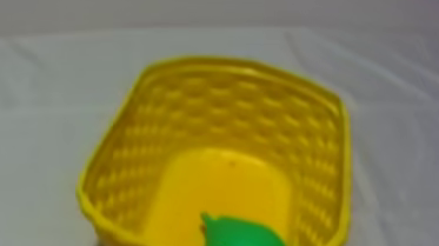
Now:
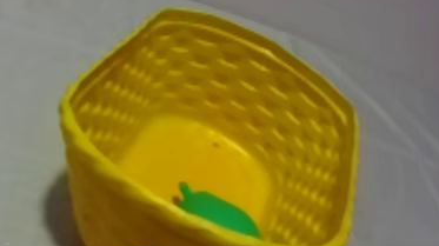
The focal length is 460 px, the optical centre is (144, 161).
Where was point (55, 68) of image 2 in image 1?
[74, 138]
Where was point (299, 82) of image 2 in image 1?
[287, 88]
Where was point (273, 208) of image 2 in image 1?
[296, 207]
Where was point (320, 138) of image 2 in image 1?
[320, 132]
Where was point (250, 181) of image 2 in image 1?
[271, 188]
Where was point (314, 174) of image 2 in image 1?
[322, 168]
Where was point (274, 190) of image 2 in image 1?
[295, 189]
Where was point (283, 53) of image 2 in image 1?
[264, 67]
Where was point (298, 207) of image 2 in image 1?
[314, 203]
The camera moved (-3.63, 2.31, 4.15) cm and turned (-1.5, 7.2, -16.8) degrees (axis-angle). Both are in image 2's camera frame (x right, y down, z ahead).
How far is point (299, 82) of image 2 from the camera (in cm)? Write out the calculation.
Same point in image 1: (287, 88)
Lens distortion: too large to triangulate
Depth ≈ 36.8 cm
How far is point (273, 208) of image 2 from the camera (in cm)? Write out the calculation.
Same point in image 1: (296, 207)
Lens distortion: too large to triangulate
Depth ≈ 36.6 cm
